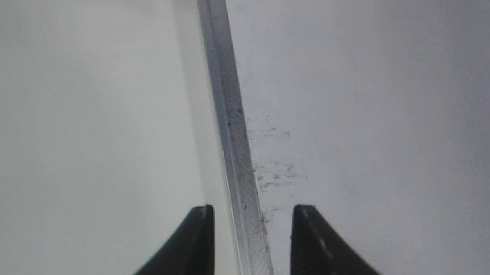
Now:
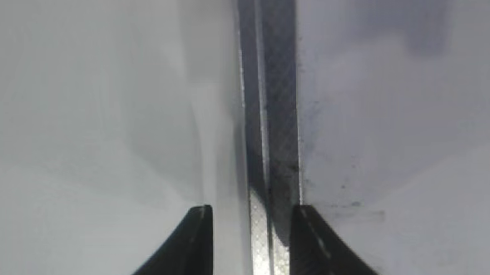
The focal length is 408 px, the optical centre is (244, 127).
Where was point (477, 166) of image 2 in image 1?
[338, 104]
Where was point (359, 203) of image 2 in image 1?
[279, 130]
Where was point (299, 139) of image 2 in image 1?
[242, 97]
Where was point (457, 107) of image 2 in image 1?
[320, 74]
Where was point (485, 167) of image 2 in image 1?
[342, 104]
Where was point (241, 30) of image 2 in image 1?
[207, 46]
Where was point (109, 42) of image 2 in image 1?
[142, 58]
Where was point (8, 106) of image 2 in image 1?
[92, 94]
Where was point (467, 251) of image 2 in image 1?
[344, 154]
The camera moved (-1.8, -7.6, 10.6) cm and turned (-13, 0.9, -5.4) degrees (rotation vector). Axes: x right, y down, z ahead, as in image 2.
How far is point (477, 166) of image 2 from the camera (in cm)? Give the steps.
In image 1: (338, 104)
Lens distortion: small
Without the rotation = (338, 104) rotated by (13, -0.9, 5.4) degrees = (341, 18)
Disparity in y = 18 - 166 = -148 px
Pixels from centre = 18 - 127 = -109 px
Depth = (focal length * move down - pixels from centre * move ahead) / disparity = (408 * (-7.6) - (-109) * 10.6) / (-148) = (-3100.8 - (-1155.4)) / (-148) = -1945.4 / (-148) = 13.1 cm
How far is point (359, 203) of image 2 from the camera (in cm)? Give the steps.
In image 1: (279, 130)
Lens distortion: small
Without the rotation = (279, 130) rotated by (13, -0.9, 5.4) degrees = (277, 39)
Disparity in y = 39 - 203 = -164 px
Pixels from centre = 39 - 127 = -88 px
Depth = (focal length * move down - pixels from centre * move ahead) / disparity = (408 * (-7.6) - (-88) * 10.6) / (-164) = (-3100.8 - (-932.8)) / (-164) = -2168 / (-164) = 13.2 cm
